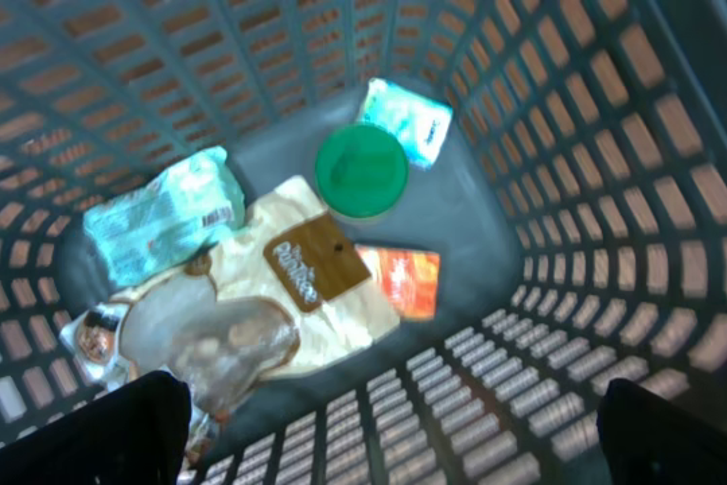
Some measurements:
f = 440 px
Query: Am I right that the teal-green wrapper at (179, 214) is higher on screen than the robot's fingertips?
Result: Yep
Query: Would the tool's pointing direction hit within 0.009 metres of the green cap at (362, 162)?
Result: Nope
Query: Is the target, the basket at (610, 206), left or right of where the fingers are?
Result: Right
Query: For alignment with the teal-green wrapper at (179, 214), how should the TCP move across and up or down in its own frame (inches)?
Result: Left: 6.6 inches, down: 2.4 inches
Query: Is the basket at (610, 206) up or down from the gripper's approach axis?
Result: Down
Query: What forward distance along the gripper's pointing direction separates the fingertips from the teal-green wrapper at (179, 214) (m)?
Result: About 0.251 metres
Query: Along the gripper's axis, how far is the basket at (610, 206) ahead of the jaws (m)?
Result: About 0.167 metres
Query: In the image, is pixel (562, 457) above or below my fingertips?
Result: Below
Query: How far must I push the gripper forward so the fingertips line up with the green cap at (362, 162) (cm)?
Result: About 22.8 centimetres
